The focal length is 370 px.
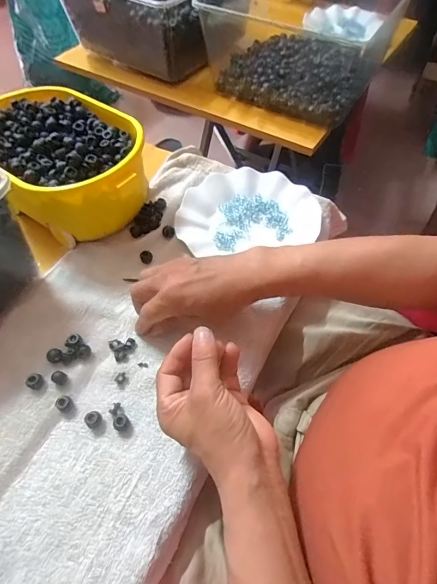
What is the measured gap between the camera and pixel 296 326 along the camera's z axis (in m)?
0.48

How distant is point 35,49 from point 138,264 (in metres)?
1.37

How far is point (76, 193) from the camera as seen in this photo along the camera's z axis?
42.0 cm

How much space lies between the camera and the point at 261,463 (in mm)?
278

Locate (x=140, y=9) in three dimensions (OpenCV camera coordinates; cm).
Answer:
(-12.5, -46.3, 63.9)

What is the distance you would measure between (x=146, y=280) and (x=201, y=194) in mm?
194

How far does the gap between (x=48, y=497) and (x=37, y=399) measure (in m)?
0.10

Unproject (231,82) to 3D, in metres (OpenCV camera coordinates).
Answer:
(0.028, -0.389, 0.709)

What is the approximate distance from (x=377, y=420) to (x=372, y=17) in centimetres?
97.4

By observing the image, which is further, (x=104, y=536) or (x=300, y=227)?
(x=300, y=227)

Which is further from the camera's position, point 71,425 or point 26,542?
point 71,425

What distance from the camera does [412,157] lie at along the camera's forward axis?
1.36 metres

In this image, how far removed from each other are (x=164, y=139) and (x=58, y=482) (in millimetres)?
1319

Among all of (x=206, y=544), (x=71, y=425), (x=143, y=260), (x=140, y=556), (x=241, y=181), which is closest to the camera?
(x=140, y=556)

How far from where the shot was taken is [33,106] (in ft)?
1.68

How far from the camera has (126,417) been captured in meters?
0.36

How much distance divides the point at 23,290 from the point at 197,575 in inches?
13.84

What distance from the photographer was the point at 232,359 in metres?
0.35

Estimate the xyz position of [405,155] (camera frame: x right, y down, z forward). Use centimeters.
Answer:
(70.0, -50.6, 137.1)

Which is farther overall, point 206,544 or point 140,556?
point 206,544

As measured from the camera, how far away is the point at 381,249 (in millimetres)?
361

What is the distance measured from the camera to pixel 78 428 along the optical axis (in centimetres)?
36.7

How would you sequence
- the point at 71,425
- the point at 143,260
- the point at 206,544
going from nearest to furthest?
the point at 206,544
the point at 71,425
the point at 143,260
